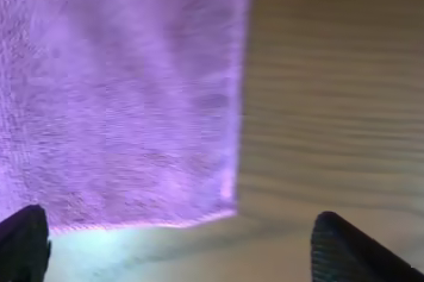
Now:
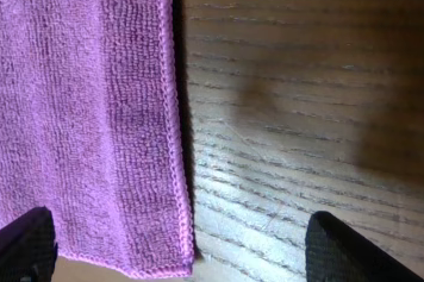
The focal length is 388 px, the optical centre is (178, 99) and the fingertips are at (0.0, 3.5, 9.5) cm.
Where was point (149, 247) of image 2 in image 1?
[200, 200]
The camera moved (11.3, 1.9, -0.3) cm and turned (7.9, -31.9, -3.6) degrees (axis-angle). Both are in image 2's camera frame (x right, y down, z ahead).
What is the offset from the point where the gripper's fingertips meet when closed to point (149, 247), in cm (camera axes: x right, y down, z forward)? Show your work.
In image 1: (200, 200)
Lens distortion: small
Corrected for the turn = (200, 200) rotated by (-7.9, 31.9, 3.6) degrees = (449, 301)
Disparity in x = 449 - 149 = 300 px
Pixels from centre = 449 - 178 = 271 px
Depth = (focal length * move right - pixels from centre * move ahead) / disparity = (388 * 11.3 - 271 * (-0.3)) / 300 = (4384.4 - (-81.3)) / 300 = 4465.7 / 300 = 14.9 cm
Right of the camera = (x - centre x) * depth / focal length = (149 - 178) * 14.9 / 388 = -1.1 cm
Down from the camera = (y - centre y) * depth / focal length = (247 - 99) * 14.9 / 388 = 5.7 cm
Offset = (right, down, depth) - fingertips = (-1.1, 5.7, 14.9) - (0.0, 3.5, 9.5) = (-1.1, 2.2, 5.4) cm
Is that point where the fingertips would close? no
